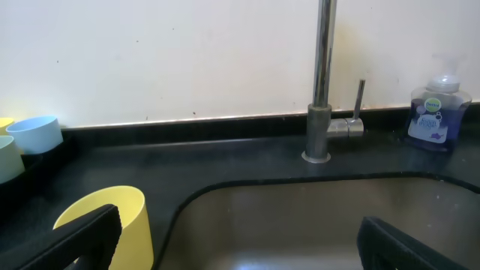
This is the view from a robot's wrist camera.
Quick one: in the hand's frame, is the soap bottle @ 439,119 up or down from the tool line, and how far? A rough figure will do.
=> 0.09 m down
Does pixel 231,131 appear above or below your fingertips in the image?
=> Above
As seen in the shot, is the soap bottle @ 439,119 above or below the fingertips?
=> Above
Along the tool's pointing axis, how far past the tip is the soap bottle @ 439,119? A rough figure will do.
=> 0.30 m
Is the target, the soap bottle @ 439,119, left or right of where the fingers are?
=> Right
